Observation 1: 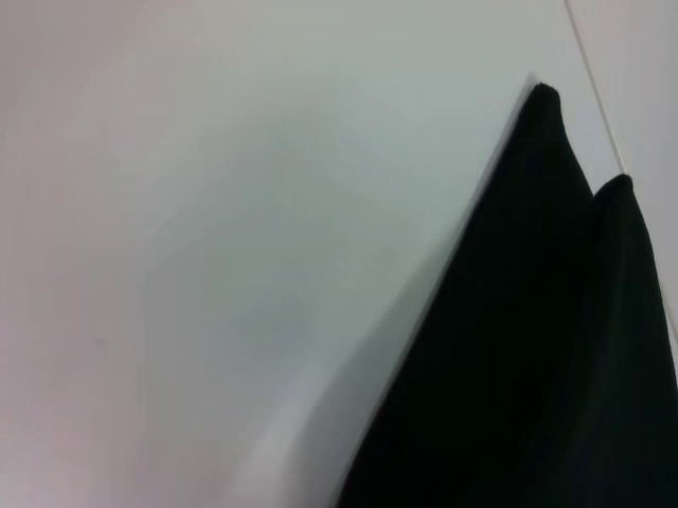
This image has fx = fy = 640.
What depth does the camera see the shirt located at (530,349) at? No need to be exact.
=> In this image, the depth of the shirt located at (530,349) is roughly 240 millimetres.
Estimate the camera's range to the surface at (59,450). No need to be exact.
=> The surface at (59,450) is at a depth of 126 millimetres.
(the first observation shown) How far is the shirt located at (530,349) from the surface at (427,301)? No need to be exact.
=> The 3D distance between the shirt located at (530,349) and the surface at (427,301) comes to 51 millimetres.
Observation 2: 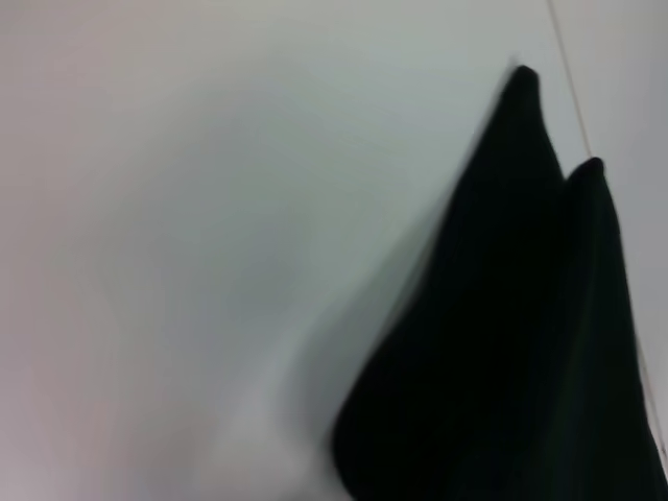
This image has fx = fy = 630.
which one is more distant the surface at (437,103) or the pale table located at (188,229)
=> As for the surface at (437,103) and the pale table located at (188,229), the farther away is the surface at (437,103).
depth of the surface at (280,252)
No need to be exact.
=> The surface at (280,252) lies at roughly 171 millimetres from the camera.
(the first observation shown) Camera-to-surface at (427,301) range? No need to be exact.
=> The camera's distance to the surface at (427,301) comes out to 217 millimetres.
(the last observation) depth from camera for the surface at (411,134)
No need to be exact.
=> Seen from the camera, the surface at (411,134) lies at a depth of 220 millimetres.
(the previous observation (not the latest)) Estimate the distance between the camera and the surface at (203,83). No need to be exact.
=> The surface at (203,83) appears at a camera distance of 151 millimetres.
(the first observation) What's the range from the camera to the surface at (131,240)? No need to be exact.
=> The surface at (131,240) is at a depth of 137 millimetres.
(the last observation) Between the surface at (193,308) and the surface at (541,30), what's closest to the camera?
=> The nearer to the camera, of the surface at (193,308) and the surface at (541,30), is the surface at (193,308).
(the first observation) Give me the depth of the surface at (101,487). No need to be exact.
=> From the lens, the surface at (101,487) is about 132 millimetres away.
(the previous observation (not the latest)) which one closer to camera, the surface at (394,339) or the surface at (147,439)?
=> When the surface at (394,339) and the surface at (147,439) are compared by distance to the camera, the closer is the surface at (147,439).
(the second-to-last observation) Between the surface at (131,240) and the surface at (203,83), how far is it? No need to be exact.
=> As the crow flies, the surface at (203,83) to the surface at (131,240) is 42 millimetres.
